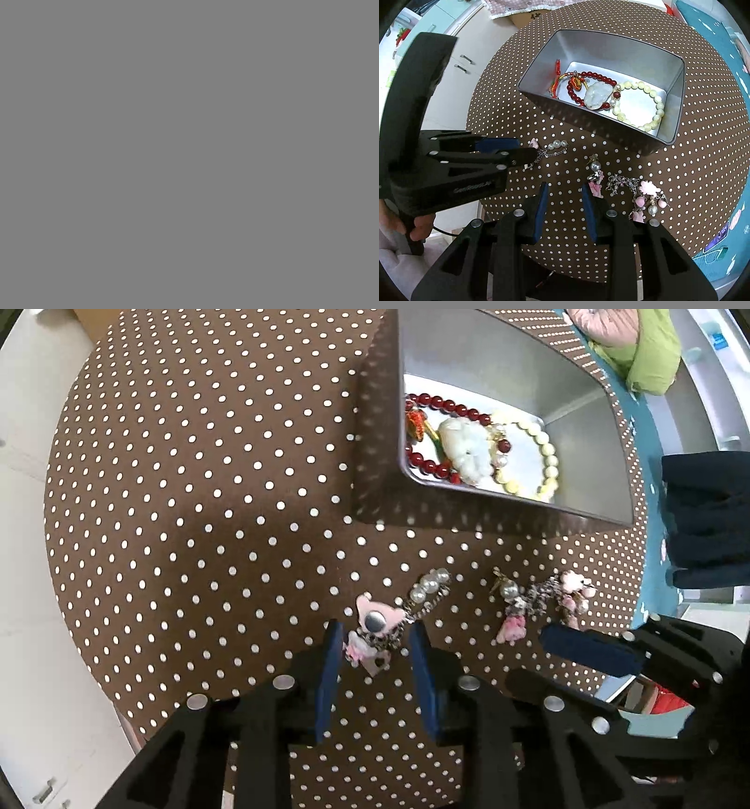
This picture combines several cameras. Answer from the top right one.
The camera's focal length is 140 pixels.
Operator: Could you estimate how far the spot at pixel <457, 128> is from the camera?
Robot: Roughly 64 cm.
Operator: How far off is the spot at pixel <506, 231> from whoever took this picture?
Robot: Roughly 6 cm.
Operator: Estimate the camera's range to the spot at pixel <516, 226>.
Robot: Looks like 7 cm.
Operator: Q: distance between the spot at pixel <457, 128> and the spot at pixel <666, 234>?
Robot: Looks like 91 cm.
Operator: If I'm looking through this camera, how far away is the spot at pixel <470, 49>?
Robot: Approximately 52 cm.
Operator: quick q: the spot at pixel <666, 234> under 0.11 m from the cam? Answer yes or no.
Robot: Yes.
